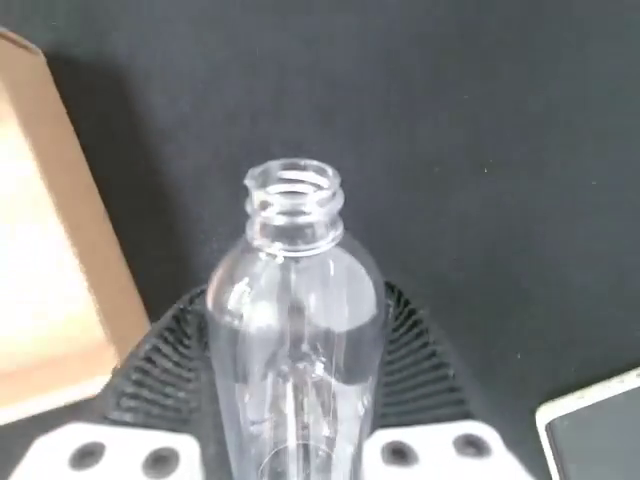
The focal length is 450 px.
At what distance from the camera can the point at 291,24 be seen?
0.216 m

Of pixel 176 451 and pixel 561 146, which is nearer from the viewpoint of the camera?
pixel 176 451

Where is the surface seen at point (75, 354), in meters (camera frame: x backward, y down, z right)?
(-0.230, 0.061, -0.120)

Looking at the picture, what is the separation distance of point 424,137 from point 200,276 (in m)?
0.133

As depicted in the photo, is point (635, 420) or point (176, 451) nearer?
point (176, 451)

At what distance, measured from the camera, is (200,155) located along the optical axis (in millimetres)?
222

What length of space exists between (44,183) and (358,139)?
0.138m

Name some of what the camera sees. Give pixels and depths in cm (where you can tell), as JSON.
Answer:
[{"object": "box", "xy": [41, 250], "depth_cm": 22.2}, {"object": "upright topless bottle", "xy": [294, 291]}]

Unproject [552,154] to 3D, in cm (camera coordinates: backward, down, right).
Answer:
(-23.0, -4.0, 12.0)

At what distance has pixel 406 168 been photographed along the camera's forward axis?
22.8cm

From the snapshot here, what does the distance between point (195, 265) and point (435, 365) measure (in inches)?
6.33

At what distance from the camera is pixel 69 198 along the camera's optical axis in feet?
0.630

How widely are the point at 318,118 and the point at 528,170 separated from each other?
10.9cm

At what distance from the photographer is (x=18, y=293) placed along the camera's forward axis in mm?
225

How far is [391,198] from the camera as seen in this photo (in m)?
0.230

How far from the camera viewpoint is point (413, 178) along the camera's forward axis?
22.9 centimetres

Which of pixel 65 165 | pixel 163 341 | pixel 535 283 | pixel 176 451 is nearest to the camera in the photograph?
pixel 176 451

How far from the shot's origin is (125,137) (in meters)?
0.220
